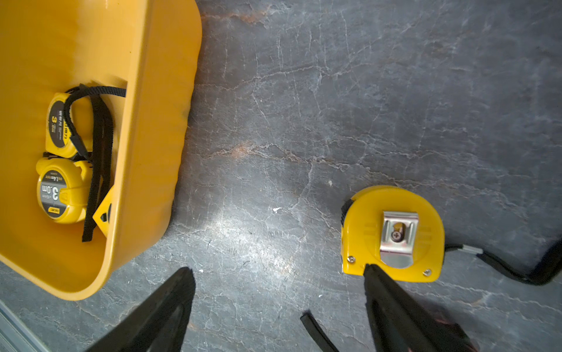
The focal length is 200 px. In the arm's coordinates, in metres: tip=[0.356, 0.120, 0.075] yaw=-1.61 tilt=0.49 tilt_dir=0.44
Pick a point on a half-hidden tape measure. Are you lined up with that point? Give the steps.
Half-hidden tape measure: at (65, 177)
Spot straight below the gripper: (297, 234)
Error right in the image ≈ -0.206 m
Error up in the image ≈ 0.040 m
Image right, in the arm's axes = (cos(yaw), sin(yaw)) = (cos(-1.61), sin(-1.61)) = (-0.039, -0.999)
Image up, in the arm's axes = (-sin(yaw), cos(yaw)) = (0.999, -0.039)
Move = error right × image right + error up × image up = -0.206 × (-0.039, -0.999) + 0.040 × (0.999, -0.039) = (0.048, 0.204) m
Target = tip + move = (0.356, 0.120) + (0.048, 0.204) = (0.404, 0.324) m
Length of the move = √(0.048² + 0.204²) = 0.210 m
Lined up (within 0.02 m)? 0.210 ≥ 0.02, so no
